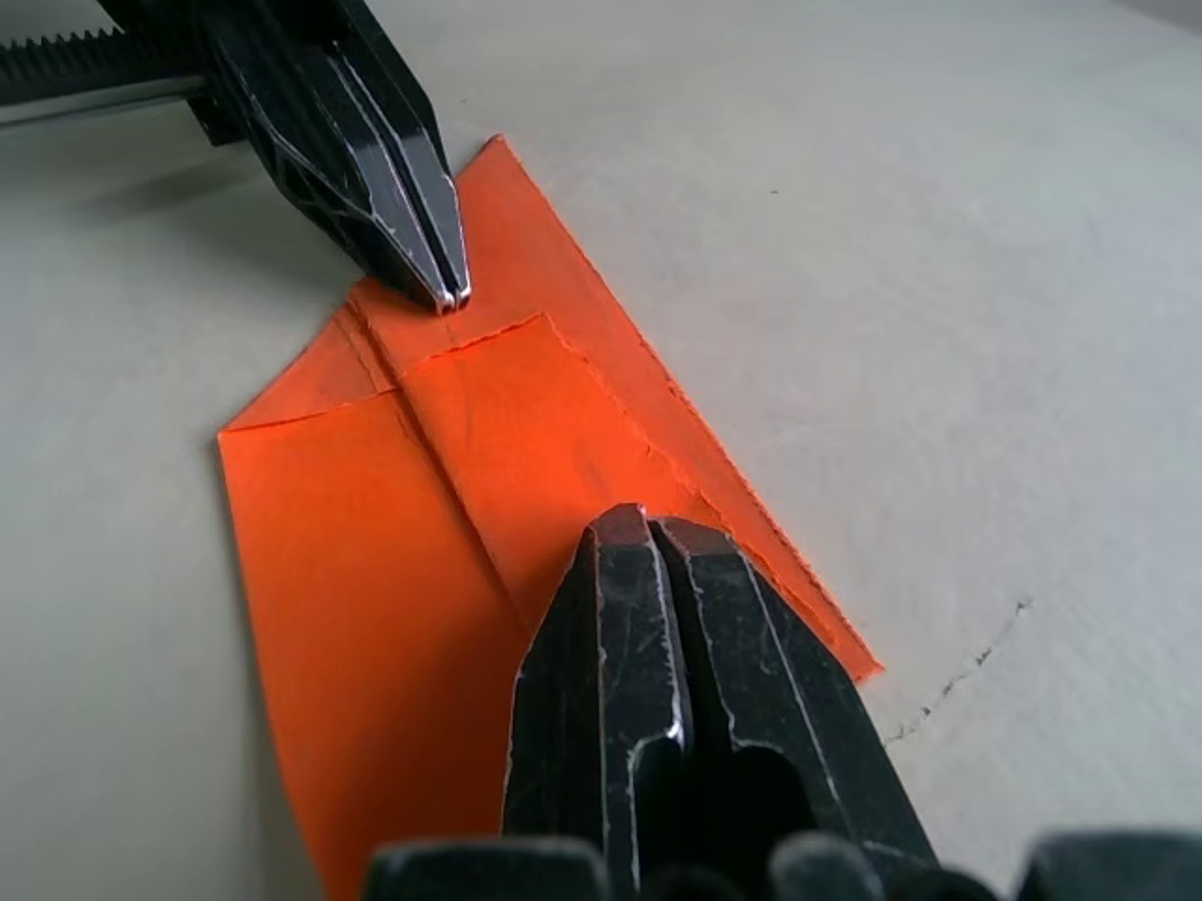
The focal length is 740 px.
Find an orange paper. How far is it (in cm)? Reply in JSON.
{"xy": [419, 473], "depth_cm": 11.2}
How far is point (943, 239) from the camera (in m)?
0.154
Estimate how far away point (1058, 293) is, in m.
0.144
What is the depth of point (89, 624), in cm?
9.8
